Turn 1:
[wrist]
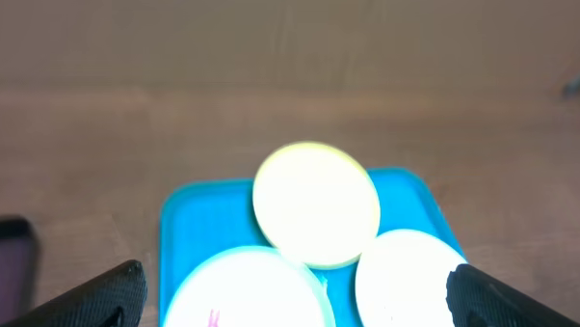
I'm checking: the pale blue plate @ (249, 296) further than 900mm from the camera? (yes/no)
No.
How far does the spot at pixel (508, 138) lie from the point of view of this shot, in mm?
664mm.
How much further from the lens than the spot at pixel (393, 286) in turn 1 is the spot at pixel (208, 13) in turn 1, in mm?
74mm.
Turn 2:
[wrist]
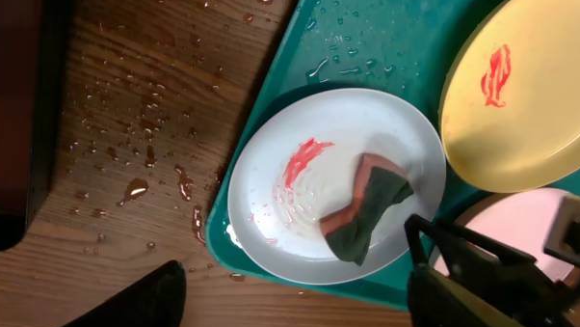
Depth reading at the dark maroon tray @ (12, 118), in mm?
213mm.
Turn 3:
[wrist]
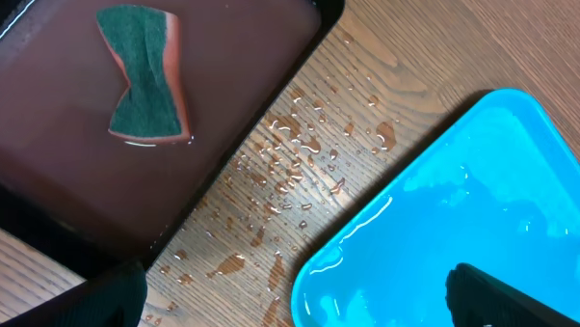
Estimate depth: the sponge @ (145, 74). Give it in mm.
218mm.
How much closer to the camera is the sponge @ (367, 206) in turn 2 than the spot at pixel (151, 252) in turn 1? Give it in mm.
130mm.
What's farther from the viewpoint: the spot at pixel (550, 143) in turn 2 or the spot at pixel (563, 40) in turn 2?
The spot at pixel (550, 143) in turn 2.
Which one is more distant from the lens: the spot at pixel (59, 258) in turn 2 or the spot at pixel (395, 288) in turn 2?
The spot at pixel (395, 288) in turn 2.
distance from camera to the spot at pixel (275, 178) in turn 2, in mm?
261mm.
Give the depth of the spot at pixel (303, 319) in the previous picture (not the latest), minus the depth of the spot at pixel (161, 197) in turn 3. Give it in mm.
99mm.
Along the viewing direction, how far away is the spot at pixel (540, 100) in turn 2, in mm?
266mm.
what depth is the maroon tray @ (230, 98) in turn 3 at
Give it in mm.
253mm.
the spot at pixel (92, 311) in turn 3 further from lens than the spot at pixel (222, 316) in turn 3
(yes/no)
No.
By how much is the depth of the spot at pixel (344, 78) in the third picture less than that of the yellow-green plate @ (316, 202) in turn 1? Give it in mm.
194mm.
